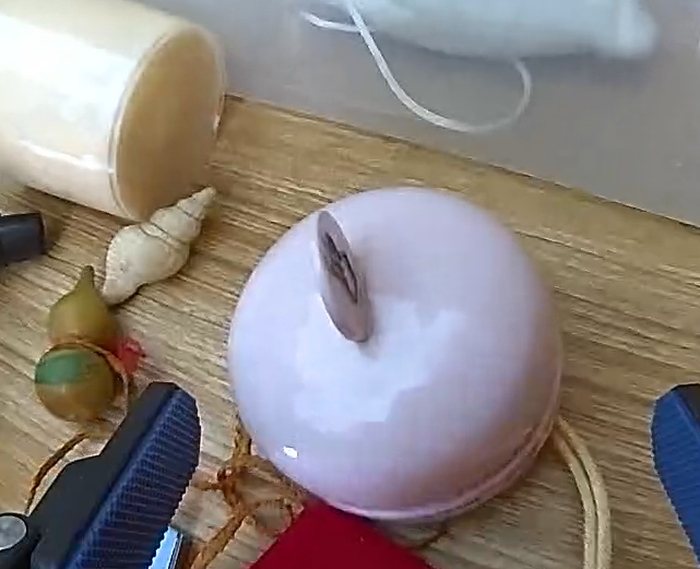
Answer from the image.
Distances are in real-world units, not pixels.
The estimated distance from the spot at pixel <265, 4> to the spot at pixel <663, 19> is 0.096 metres.
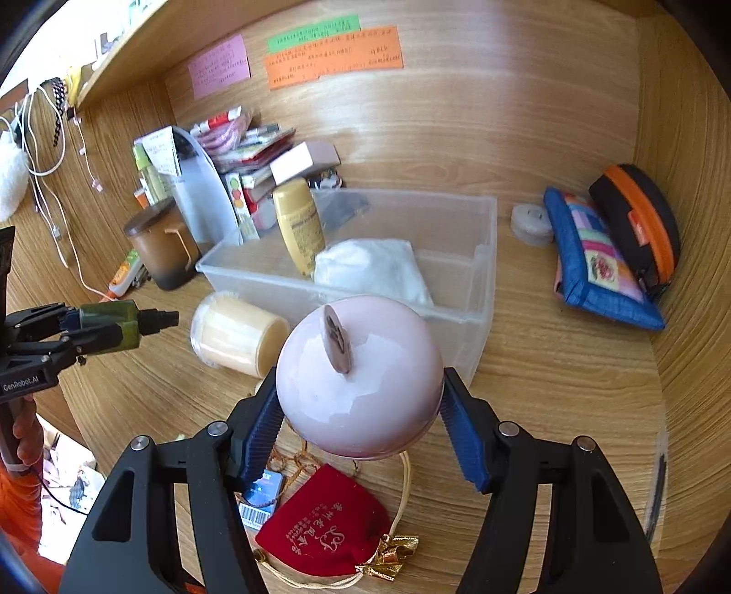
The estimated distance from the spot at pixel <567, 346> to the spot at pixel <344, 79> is 0.406 metres.
